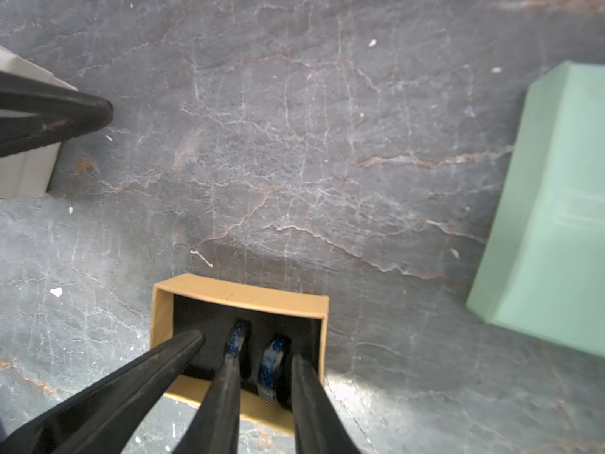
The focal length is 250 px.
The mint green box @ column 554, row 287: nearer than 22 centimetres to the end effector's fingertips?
yes

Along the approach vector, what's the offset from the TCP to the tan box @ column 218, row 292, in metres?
roughly 0.028 metres

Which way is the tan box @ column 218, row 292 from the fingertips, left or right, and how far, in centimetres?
left 2.2 centimetres

